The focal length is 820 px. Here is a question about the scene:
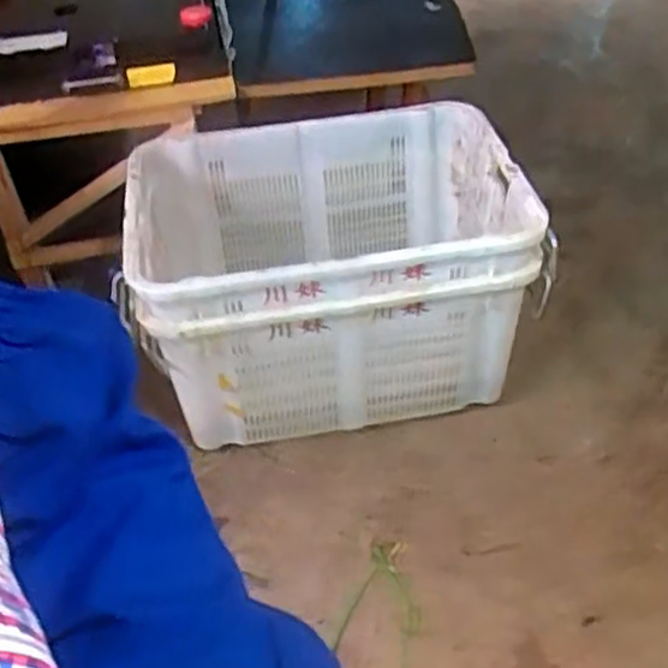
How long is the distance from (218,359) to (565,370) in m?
0.719

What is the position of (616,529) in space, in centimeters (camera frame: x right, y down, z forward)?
(48.6, 33.4, 144.6)

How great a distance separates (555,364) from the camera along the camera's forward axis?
167.7 cm

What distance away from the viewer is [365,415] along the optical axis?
1.590 m

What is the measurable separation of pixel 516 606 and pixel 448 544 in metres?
0.149

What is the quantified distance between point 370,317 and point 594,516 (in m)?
0.534

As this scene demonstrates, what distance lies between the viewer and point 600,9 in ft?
7.718

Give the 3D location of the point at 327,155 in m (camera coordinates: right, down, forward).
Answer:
(-0.013, -0.350, 1.595)

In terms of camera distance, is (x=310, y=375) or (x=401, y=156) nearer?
(x=310, y=375)

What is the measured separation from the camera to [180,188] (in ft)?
5.255

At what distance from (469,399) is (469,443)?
84 mm

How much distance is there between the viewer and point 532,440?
1.591m

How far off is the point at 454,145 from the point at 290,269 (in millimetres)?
503

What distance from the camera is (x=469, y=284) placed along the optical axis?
1354 millimetres

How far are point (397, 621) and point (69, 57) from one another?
1170 millimetres

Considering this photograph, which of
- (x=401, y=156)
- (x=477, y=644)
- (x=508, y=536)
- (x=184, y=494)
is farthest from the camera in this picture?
(x=401, y=156)

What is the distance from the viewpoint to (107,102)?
1506 millimetres

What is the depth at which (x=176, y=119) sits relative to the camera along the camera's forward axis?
1.533 metres

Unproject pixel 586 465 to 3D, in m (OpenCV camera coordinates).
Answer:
(0.471, 0.243, 1.557)

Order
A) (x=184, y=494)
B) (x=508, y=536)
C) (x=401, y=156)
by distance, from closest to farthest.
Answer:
(x=184, y=494), (x=508, y=536), (x=401, y=156)

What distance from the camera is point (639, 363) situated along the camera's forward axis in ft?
5.457

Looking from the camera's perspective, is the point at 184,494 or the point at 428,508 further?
the point at 428,508
